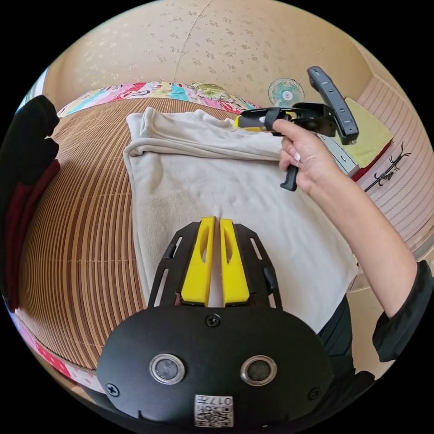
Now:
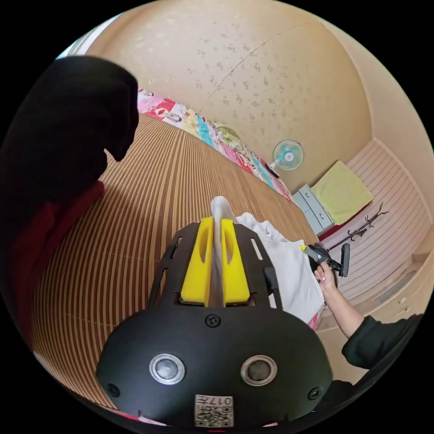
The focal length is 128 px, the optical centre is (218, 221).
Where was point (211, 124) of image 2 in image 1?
[190, 86]
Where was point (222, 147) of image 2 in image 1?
[203, 100]
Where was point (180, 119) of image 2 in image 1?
[148, 92]
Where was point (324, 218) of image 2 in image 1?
[346, 161]
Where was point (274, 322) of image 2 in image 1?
on the gripper
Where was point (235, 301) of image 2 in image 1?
on the gripper
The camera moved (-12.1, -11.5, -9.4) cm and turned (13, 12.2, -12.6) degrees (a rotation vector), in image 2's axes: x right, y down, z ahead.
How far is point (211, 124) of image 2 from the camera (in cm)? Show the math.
In image 1: (190, 86)
Lens distortion: too large to triangulate
Estimated depth ≈ 108.2 cm
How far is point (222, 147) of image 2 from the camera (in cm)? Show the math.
In image 1: (203, 100)
Lens distortion: too large to triangulate
Estimated depth ≈ 85.7 cm
